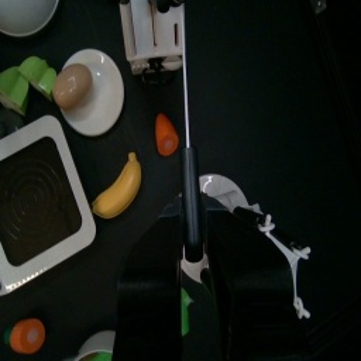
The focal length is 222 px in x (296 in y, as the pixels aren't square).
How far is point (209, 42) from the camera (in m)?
0.37
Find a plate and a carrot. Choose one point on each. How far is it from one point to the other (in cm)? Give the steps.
Plate: at (107, 96), depth ≈ 33.9 cm
Carrot: at (168, 135), depth ≈ 33.4 cm
Gap across the image ≈ 10.5 cm
Depth gap = 33.9 - 33.4 = 0.5 cm
Straight-line distance = √(gap across the image² + depth gap²) = √(10.5² + 0.5²) = 10.5 cm
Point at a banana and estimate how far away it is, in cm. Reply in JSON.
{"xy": [117, 188], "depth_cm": 32.5}
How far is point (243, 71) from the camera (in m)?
0.38
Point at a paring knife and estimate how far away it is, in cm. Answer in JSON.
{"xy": [188, 198], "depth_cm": 11.8}
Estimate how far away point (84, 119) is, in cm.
33.3
